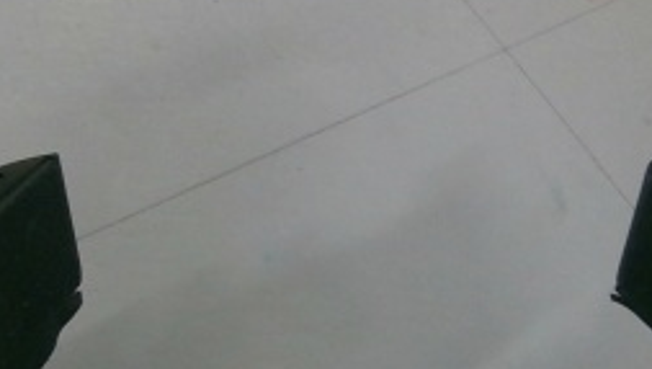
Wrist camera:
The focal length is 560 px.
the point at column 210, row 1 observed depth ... 16.4 centimetres
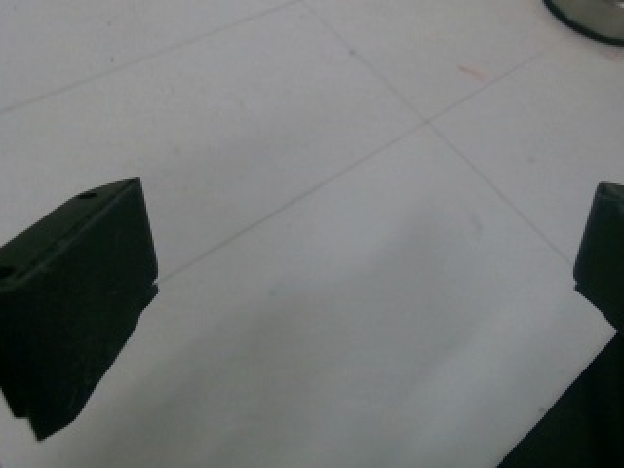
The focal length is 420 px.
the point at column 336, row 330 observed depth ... 13.6 centimetres
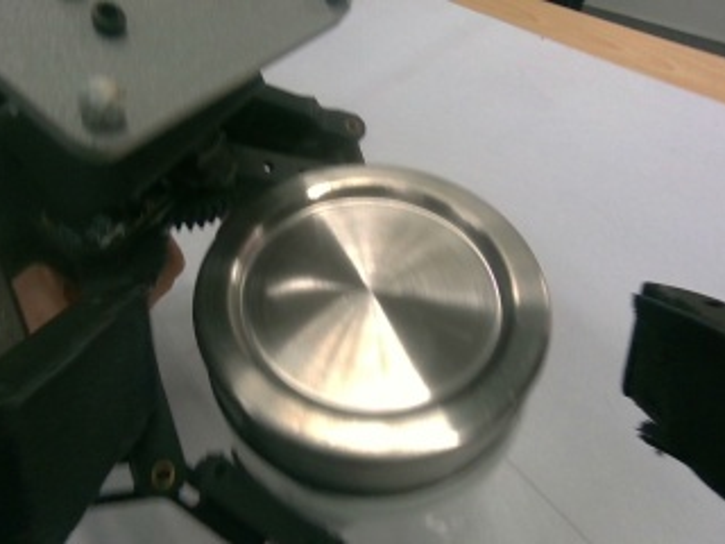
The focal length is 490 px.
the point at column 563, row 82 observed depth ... 38.7 centimetres
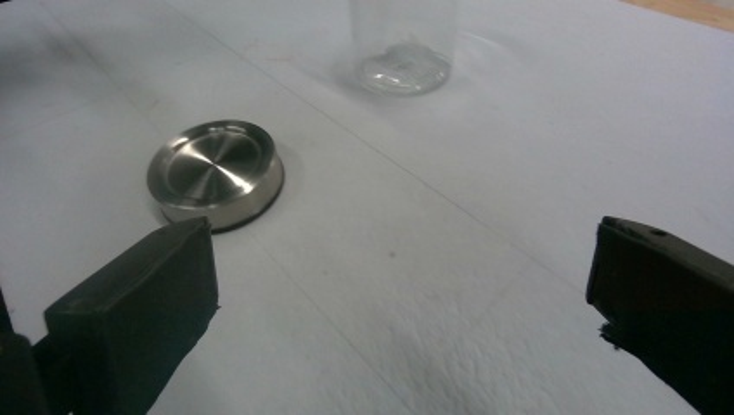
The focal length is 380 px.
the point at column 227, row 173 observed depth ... 20.4 centimetres
